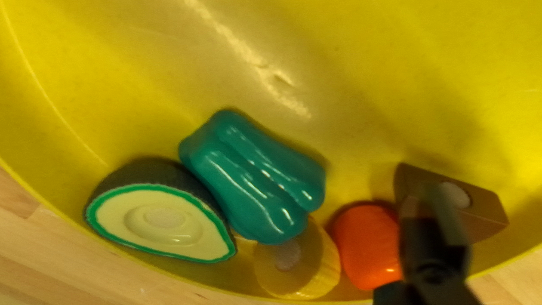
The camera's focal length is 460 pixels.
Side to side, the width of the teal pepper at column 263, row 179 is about 36 mm.
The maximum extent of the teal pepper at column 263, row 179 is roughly 57 mm.
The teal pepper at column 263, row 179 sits 177 mm from the camera.
